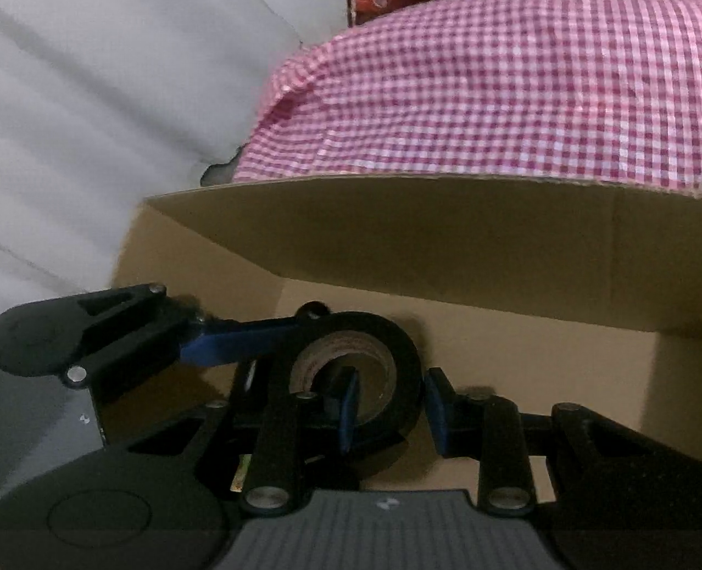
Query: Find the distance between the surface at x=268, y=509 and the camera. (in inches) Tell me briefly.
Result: Relative to the camera, the surface at x=268, y=509 sits at a depth of 2.2 inches.
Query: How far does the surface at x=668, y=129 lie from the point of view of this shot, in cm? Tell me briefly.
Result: The surface at x=668, y=129 has a depth from the camera of 15.7 centimetres.
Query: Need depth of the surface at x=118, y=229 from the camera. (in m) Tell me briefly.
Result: Looking through the camera, the surface at x=118, y=229 is about 1.008 metres away.
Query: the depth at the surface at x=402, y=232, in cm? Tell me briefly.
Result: Looking through the camera, the surface at x=402, y=232 is about 14.8 centimetres away.
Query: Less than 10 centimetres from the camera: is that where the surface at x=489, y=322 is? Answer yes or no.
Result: No
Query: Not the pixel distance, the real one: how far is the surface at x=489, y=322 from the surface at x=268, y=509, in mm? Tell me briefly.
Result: The surface at x=268, y=509 lies at a distance from the surface at x=489, y=322 of about 158 millimetres.
